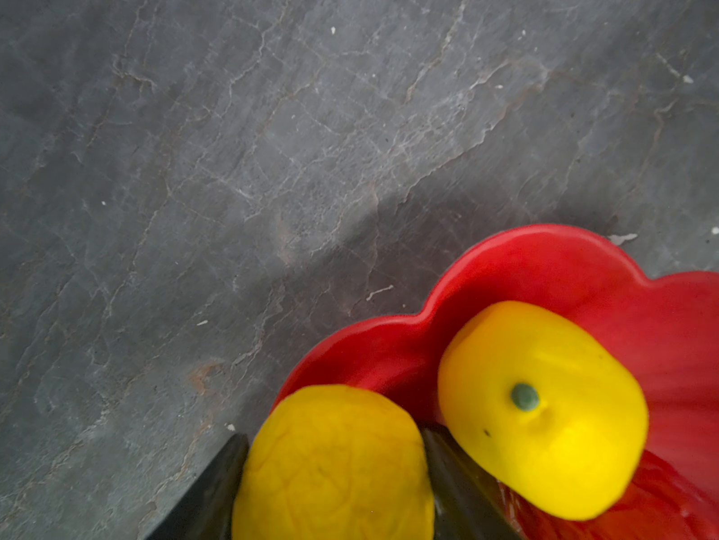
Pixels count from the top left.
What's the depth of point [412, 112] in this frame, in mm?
157 mm
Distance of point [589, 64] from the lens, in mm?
169 mm
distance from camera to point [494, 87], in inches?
6.4 in
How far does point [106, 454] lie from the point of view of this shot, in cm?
14.3 cm
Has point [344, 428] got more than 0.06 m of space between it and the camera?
yes
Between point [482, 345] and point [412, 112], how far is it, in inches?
4.4 in
